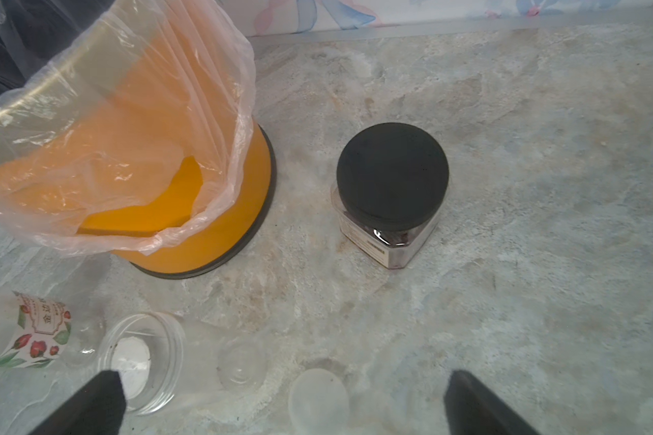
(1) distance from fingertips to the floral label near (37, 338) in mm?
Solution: About 352 millimeters.
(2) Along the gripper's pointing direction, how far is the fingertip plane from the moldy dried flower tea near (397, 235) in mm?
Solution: About 168 millimeters.
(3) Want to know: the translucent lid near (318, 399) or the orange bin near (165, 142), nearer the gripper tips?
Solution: The orange bin.
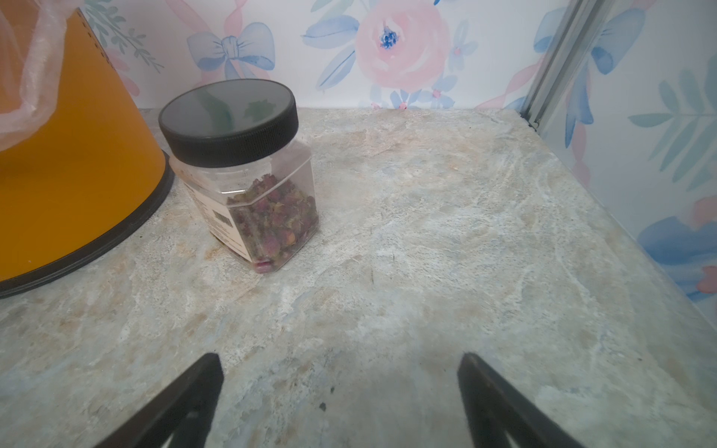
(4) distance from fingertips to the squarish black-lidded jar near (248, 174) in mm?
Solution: About 115 millimeters.
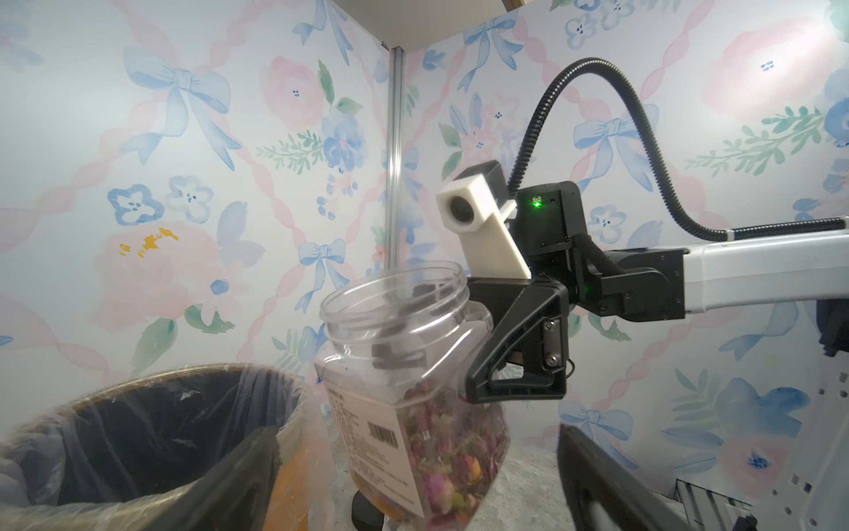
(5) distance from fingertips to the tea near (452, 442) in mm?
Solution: About 69 millimeters.
